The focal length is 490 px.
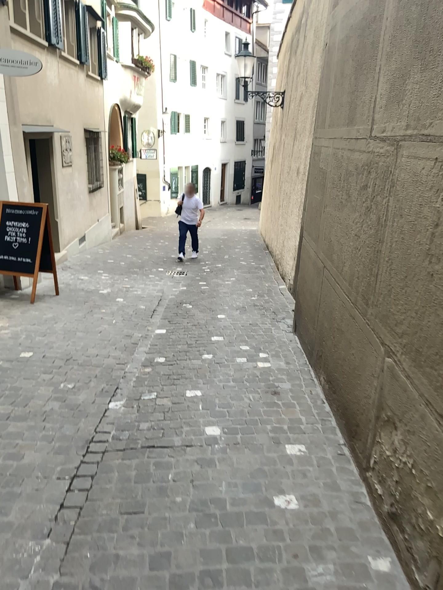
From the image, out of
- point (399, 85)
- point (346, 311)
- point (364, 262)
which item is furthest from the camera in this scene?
point (346, 311)

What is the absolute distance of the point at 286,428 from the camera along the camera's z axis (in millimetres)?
2936

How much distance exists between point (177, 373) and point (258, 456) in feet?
4.21

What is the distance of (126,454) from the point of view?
263 centimetres

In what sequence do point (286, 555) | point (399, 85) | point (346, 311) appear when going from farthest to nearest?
point (346, 311) → point (399, 85) → point (286, 555)

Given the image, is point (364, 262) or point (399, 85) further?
point (364, 262)

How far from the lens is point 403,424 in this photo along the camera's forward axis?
1915 millimetres

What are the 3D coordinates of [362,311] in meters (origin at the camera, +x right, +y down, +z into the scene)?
(0.76, 0.12, 2.62)

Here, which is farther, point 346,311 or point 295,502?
point 346,311

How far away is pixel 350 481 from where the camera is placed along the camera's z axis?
2.41 m

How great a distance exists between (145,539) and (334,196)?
2.46 meters

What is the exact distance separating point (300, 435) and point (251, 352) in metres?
1.46

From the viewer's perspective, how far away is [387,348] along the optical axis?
2162 millimetres

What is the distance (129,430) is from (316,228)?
2.30m

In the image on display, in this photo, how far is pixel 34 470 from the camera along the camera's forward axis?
2.47 m

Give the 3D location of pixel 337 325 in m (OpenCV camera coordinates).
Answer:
(0.76, 0.24, 3.19)

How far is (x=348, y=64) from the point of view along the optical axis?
327cm

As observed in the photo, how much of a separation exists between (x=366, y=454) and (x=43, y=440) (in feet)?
5.68

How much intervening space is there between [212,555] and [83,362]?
7.65 ft

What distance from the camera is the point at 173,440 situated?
2.78m

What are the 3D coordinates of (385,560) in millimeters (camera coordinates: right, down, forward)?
(637, 1051, 1901)

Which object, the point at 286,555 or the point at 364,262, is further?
the point at 364,262

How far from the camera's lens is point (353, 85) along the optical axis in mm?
3115
